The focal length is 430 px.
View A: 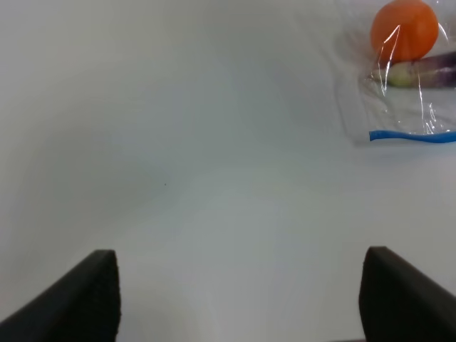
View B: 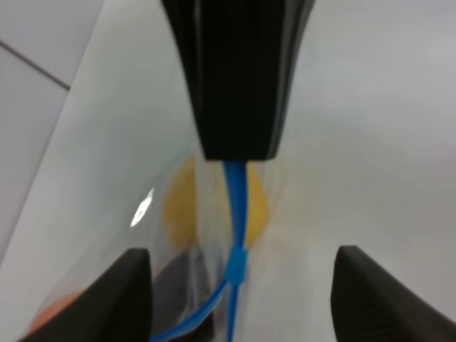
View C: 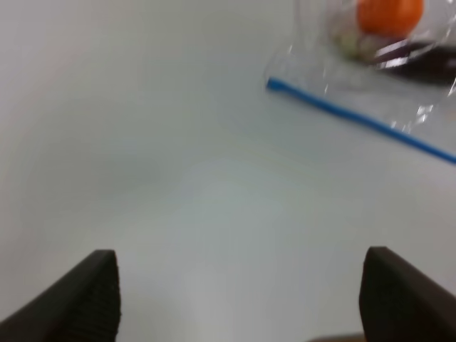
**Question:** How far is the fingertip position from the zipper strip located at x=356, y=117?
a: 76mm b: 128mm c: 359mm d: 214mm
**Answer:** c

